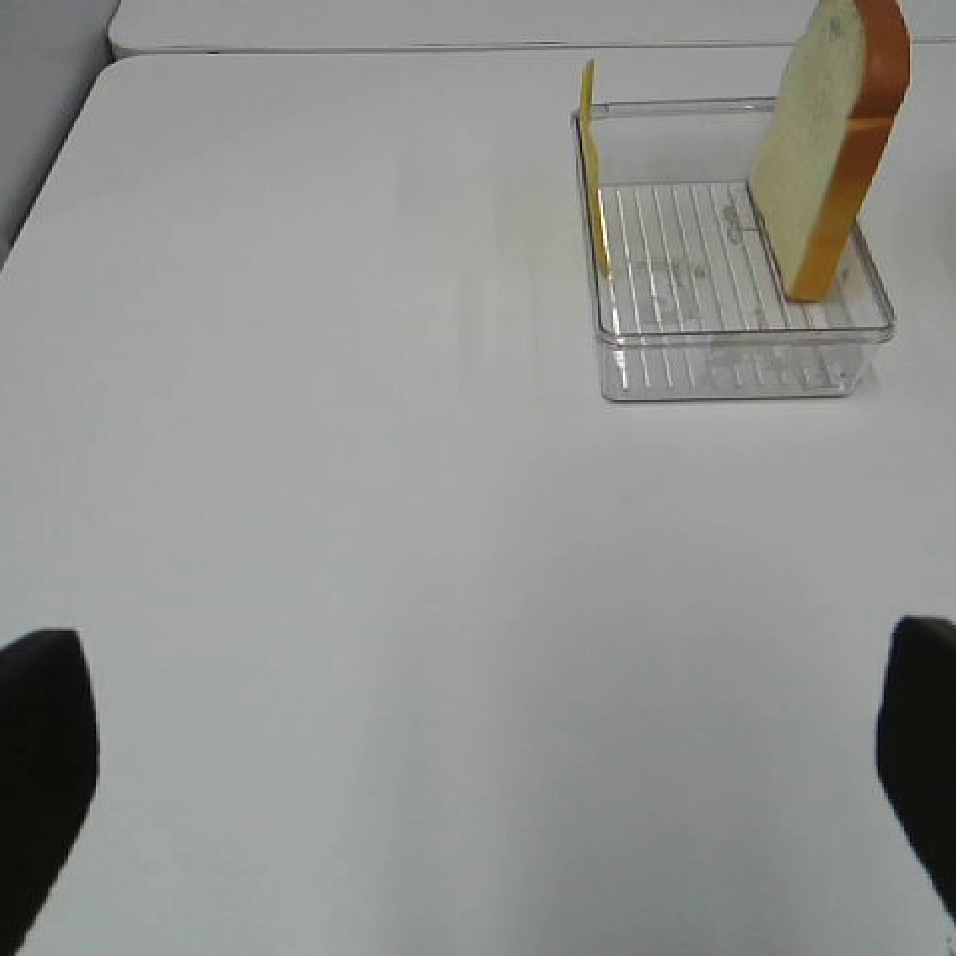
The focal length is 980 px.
The gripper tips — how far from the slice located at (845, 78)? Report lengths in millimetres. Tell me briefly.
Answer: Looks like 413 millimetres.
